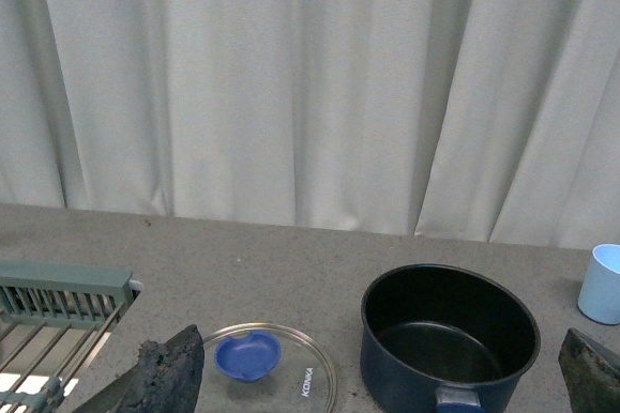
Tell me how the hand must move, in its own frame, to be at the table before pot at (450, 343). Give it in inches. 4.7 right, 10.2 down and 11.8 forward
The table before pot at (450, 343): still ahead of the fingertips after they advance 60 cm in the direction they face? No
